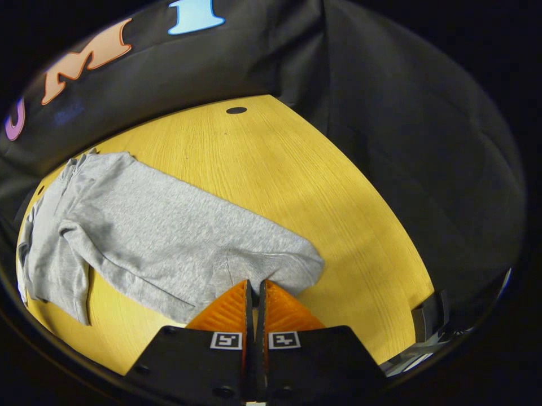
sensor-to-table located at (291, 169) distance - 27 cm
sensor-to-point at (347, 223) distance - 20 cm
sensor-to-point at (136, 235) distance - 18 cm
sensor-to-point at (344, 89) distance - 49 cm
